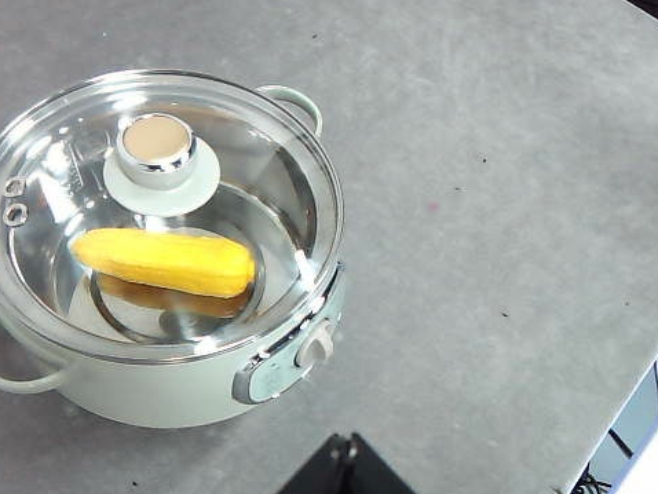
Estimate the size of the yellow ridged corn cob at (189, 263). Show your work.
Physical size ≈ 13.1 cm
Endpoints: (74, 252), (253, 270)
Apparent size = √((253 − 74)² + (270 − 252)²) = 180 px
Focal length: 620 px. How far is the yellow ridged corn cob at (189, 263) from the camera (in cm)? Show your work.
Distance from the camera = focal length × physical size ÷ apparent size = 620 × 13.1 ÷ 180 = 45.1 cm
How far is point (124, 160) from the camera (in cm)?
36.4
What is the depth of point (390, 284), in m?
0.572
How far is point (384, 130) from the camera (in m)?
0.657
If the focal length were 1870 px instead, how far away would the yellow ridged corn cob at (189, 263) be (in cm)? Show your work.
Distance from the camera = focal length × physical size ÷ apparent size = 1870 × 13.1 ÷ 180 = 136.1 cm
